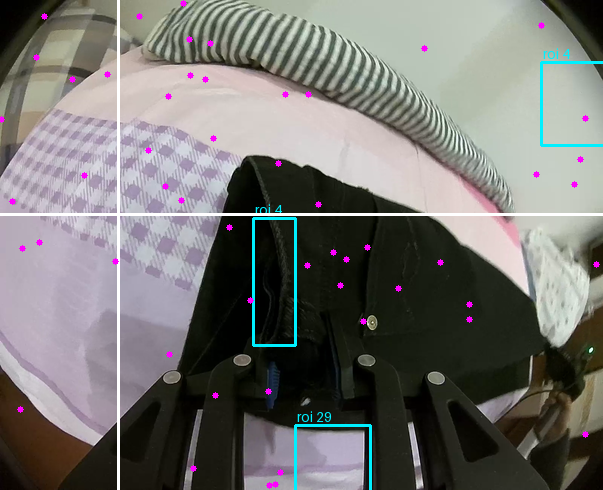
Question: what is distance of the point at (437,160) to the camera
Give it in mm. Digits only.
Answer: 394

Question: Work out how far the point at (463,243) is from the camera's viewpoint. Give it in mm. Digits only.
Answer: 318

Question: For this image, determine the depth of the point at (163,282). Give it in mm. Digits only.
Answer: 141

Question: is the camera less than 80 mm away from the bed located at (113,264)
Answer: no

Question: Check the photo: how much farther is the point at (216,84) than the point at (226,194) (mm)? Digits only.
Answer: 43

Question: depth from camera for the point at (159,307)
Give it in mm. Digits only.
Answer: 134

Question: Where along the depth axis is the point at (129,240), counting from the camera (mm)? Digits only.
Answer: 138

